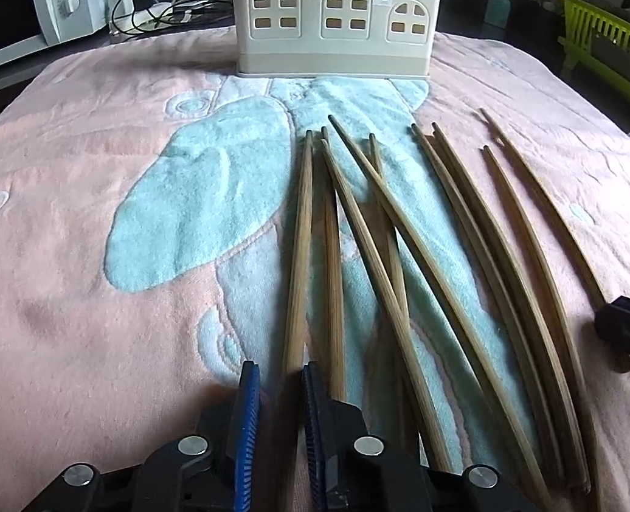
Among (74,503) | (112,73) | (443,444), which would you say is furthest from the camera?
(112,73)

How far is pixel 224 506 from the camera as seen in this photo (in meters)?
0.057

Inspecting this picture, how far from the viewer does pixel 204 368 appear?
0.416ft

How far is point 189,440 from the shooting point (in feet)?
0.238

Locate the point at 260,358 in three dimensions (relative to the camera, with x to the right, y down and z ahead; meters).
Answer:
(-0.020, 0.037, 0.132)

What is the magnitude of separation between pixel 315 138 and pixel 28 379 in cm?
20.8

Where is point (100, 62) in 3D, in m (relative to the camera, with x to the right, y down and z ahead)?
(-0.267, -0.254, 0.377)

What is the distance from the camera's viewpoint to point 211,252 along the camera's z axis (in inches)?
6.51

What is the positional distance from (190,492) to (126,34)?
2.513 ft

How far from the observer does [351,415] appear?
0.294 feet

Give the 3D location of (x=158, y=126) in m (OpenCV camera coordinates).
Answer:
(-0.111, -0.095, 0.242)

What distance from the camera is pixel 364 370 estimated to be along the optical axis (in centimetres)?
13.2

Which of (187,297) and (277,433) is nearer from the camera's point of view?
(277,433)

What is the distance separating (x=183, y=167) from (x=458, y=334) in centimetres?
17.3

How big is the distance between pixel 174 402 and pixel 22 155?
0.252m

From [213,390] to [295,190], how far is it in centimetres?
11.5

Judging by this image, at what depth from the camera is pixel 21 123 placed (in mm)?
266

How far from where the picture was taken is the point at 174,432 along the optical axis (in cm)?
10.9

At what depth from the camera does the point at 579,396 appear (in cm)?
12.0

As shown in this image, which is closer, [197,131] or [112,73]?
[197,131]

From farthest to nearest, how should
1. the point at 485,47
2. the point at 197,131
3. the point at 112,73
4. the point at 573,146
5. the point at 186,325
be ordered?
the point at 485,47 > the point at 112,73 > the point at 573,146 > the point at 197,131 > the point at 186,325

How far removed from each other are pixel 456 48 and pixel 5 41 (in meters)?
0.862

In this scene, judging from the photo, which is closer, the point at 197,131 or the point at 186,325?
the point at 186,325
